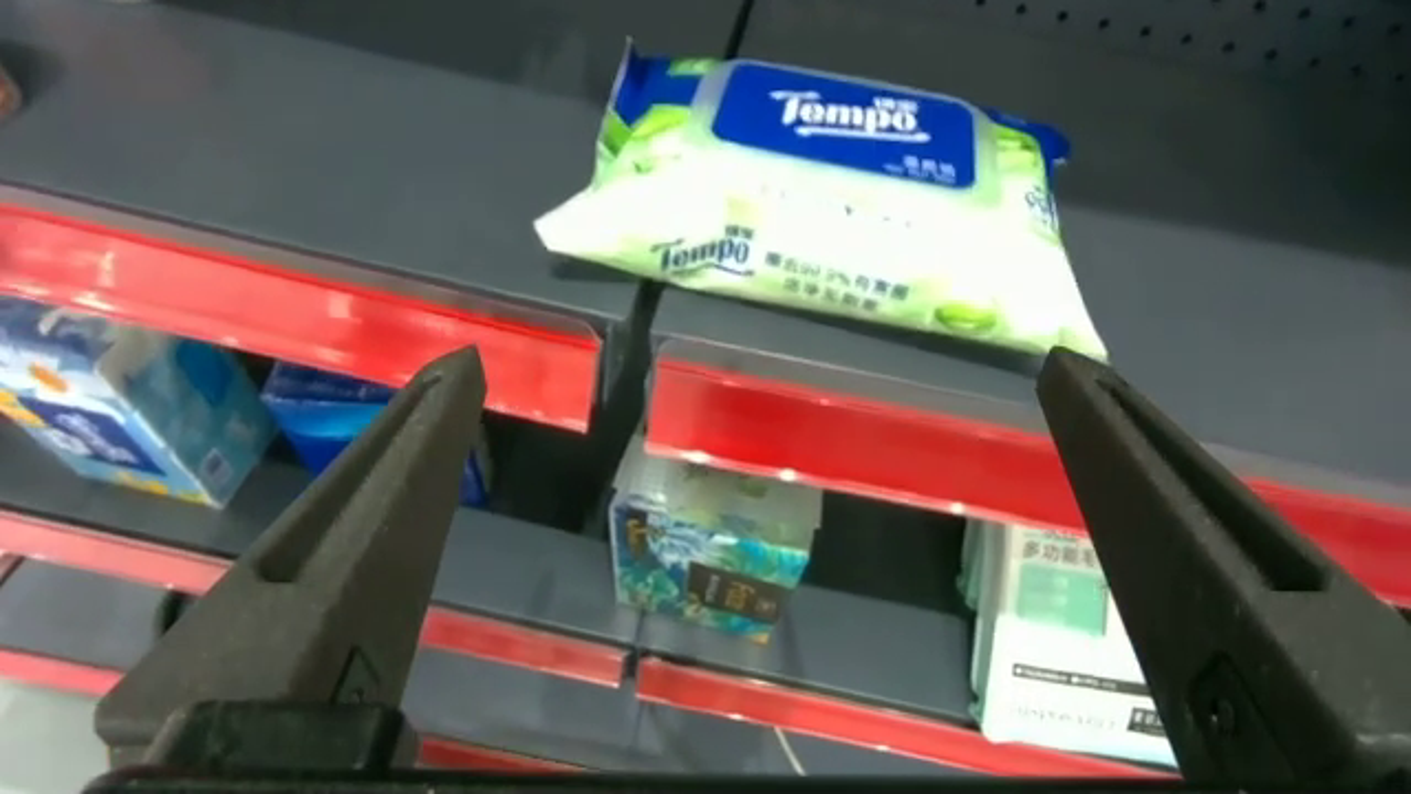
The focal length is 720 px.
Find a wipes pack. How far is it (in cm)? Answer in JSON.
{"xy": [801, 188], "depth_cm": 24.8}
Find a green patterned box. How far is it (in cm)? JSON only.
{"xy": [713, 528], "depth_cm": 45.9}
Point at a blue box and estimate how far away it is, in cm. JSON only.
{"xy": [135, 398], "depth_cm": 51.9}
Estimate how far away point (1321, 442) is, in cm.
26.9
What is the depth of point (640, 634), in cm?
61.3
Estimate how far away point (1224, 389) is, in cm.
28.2
